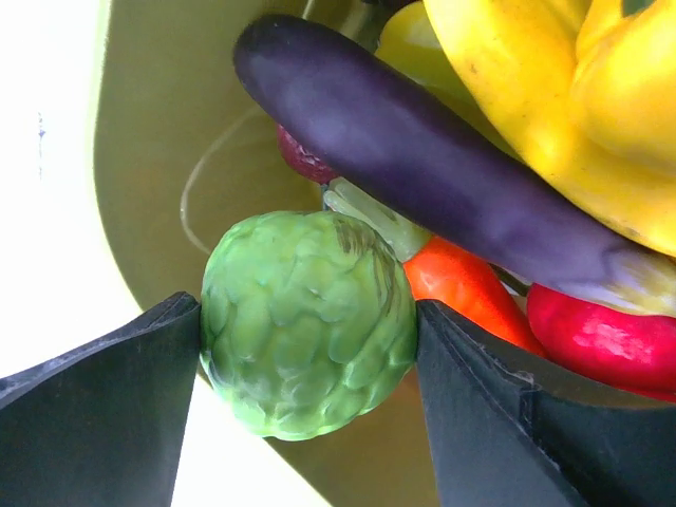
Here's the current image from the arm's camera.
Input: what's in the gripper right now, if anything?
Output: It's holding a round green fruit-like item with a bumpy, scale-like surface.
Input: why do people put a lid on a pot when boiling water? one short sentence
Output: A lid traps heat so the water boils faster.
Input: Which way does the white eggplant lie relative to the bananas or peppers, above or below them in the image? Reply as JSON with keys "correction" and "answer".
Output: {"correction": "the eggplant is dark purple, not white", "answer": "below the yellow items"}
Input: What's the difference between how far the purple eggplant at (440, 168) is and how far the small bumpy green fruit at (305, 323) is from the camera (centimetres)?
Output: 4.5
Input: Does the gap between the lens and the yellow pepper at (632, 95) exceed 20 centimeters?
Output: no
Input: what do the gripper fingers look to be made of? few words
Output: dark, flexible rubber or plastic
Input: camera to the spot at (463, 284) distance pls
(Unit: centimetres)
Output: 22.3
